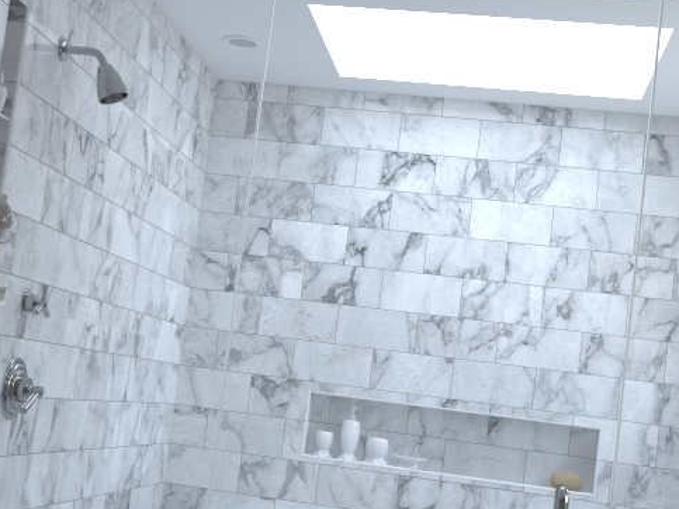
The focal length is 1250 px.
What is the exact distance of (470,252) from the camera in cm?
727

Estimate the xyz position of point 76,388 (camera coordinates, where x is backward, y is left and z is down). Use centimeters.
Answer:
(-607, 129, 66)

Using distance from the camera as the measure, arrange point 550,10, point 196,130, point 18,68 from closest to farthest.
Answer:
point 18,68 → point 550,10 → point 196,130

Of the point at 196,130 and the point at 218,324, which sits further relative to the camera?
the point at 196,130

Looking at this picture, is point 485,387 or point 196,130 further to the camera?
point 196,130

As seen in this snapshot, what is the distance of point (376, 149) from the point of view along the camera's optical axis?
770 cm

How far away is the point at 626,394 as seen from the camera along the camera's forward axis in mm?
6833

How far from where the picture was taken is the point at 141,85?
7.26m

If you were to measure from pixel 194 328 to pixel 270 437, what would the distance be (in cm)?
86

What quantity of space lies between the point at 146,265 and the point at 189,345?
22.7 inches

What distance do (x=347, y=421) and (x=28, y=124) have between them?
7.64ft

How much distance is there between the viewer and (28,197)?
6.24 metres

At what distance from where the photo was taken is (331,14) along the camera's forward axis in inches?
303

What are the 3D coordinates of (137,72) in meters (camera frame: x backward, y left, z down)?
(-7.25, 1.18, -1.06)

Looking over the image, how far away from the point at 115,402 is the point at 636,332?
289cm

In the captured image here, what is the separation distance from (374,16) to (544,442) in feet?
9.73

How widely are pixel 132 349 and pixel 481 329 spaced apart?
6.36 ft

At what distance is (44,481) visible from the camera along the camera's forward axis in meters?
5.70

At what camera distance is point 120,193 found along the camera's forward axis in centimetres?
681

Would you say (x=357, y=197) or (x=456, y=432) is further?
(x=357, y=197)

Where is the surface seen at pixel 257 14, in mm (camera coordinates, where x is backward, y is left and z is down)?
(-7469, 490, -1433)

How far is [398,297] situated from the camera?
7.14 m

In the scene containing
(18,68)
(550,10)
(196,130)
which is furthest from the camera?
(196,130)
